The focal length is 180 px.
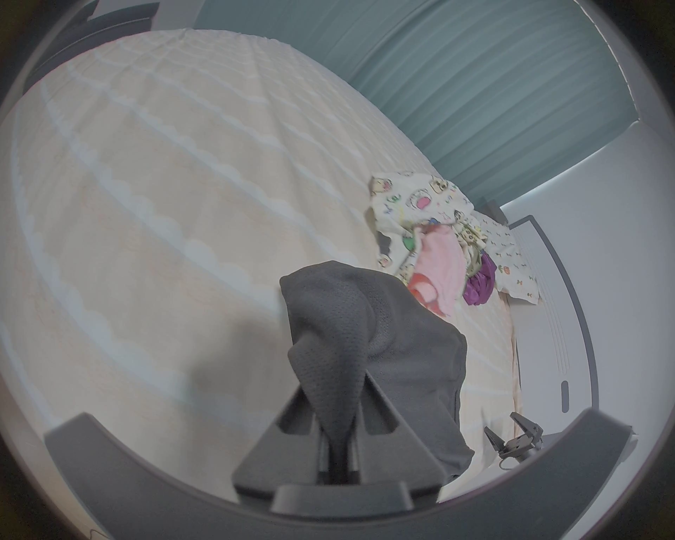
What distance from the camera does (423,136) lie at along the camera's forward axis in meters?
1.100

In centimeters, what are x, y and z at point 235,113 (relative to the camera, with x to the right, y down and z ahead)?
(-12.6, -19.4, 16.4)

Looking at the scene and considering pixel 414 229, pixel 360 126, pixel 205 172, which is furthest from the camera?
pixel 360 126

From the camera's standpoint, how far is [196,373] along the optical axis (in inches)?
3.08

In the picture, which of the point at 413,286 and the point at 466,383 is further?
the point at 466,383

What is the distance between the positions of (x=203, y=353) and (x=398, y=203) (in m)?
0.278

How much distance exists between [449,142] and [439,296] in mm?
1493

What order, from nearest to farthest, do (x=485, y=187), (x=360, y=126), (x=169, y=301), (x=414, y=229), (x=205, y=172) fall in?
(x=169, y=301)
(x=205, y=172)
(x=414, y=229)
(x=360, y=126)
(x=485, y=187)

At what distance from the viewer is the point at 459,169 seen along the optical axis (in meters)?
1.199

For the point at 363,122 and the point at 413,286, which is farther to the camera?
the point at 363,122

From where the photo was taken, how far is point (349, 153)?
11.35 inches

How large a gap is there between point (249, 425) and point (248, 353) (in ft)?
0.150

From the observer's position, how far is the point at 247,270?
0.121m

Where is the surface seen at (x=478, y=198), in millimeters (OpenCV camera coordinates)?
(1282, -649, 1328)

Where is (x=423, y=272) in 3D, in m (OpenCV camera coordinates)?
(0.104, 0.003, 0.207)

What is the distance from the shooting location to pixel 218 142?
0.457 feet

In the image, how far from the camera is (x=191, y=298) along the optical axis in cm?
9.2

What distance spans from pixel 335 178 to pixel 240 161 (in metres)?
0.124

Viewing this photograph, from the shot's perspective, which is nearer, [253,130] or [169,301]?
[169,301]

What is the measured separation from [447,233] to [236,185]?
10.34 inches

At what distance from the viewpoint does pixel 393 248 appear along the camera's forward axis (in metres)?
0.227

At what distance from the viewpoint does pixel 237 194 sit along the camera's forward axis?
13.6cm

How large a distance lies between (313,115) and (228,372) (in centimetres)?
39.4
